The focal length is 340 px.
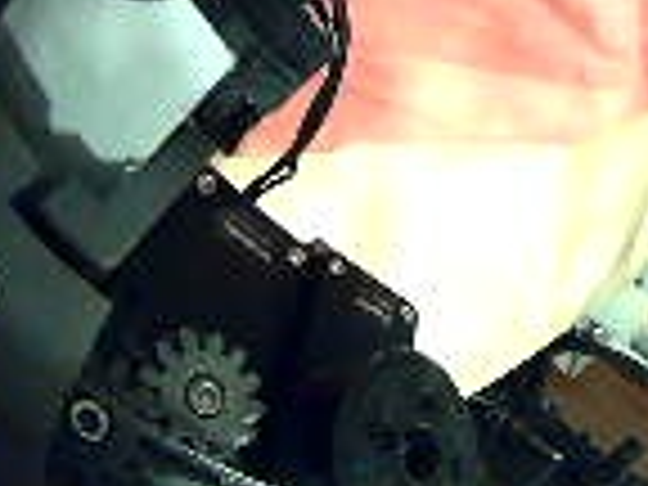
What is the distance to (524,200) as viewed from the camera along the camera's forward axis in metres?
0.242

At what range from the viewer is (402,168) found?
193 millimetres

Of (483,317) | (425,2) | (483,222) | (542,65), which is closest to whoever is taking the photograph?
(425,2)

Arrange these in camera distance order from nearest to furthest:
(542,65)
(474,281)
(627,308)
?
(542,65) < (474,281) < (627,308)

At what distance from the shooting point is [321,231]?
0.676 feet

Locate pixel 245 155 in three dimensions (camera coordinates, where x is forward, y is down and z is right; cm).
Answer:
(16.6, -3.9, -3.9)

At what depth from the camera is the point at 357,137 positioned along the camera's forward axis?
174 mm

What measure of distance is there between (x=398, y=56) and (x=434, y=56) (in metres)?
0.022

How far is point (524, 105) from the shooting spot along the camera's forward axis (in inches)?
7.35

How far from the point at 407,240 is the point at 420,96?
9.9 cm

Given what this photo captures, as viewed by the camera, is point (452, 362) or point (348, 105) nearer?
point (348, 105)

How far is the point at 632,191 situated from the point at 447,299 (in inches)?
10.89

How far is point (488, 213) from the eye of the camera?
0.237 meters

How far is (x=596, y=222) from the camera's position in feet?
1.005

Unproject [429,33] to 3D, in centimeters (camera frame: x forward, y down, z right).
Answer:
(14.6, -10.5, 5.0)

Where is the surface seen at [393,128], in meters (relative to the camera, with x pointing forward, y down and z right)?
(0.176, -0.061, 0.036)

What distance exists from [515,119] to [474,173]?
0.047m

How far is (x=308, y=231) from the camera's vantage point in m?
0.203

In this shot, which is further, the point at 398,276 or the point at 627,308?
the point at 627,308

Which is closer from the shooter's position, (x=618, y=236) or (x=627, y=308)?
(x=618, y=236)

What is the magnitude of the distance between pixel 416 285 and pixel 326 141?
0.139 metres

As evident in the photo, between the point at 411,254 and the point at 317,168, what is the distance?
0.319 ft

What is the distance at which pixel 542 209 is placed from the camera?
0.257m
